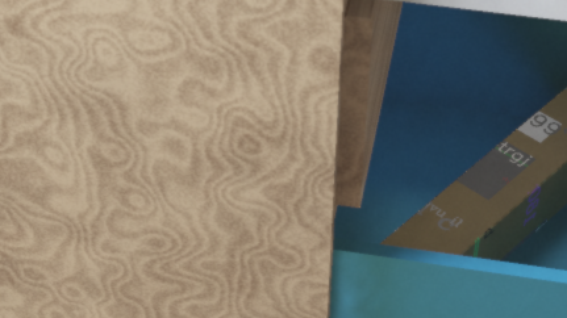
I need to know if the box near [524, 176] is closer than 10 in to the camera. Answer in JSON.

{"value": false}

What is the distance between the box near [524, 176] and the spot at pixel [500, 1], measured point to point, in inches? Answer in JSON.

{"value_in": 9.7}

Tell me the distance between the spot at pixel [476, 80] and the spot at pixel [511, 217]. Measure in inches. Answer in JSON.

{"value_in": 5.0}

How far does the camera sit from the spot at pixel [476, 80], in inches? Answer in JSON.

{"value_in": 38.1}

